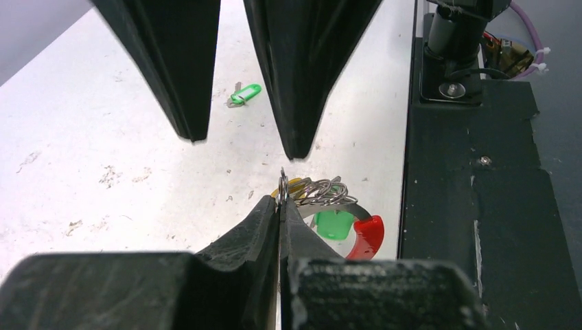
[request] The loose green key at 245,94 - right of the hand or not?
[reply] no
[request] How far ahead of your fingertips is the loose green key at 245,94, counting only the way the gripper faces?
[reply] Something like 26.6 cm.
